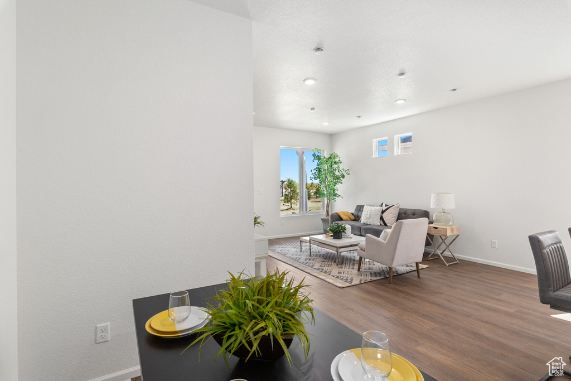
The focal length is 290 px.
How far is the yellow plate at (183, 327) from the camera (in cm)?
106.5
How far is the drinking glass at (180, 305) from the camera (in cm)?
106.2
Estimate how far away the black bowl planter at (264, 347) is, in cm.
85.5
